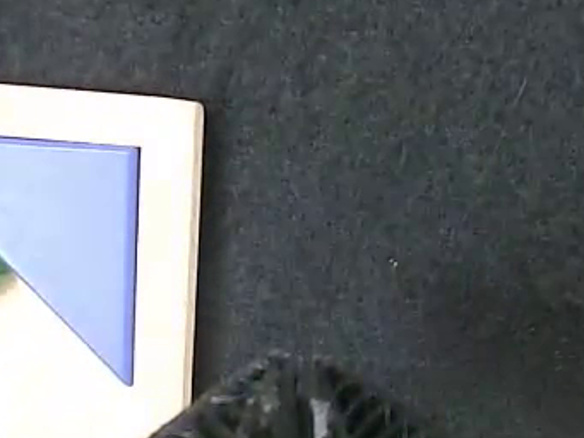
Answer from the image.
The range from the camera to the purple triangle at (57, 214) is 15.2 centimeters.
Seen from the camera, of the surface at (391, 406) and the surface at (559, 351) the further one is the surface at (559, 351).
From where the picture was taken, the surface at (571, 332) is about 15.9 centimeters away.
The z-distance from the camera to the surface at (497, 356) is 16.0 centimeters.
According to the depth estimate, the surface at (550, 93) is 15.5 centimeters from the camera.
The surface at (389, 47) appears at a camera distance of 15.6 centimeters.
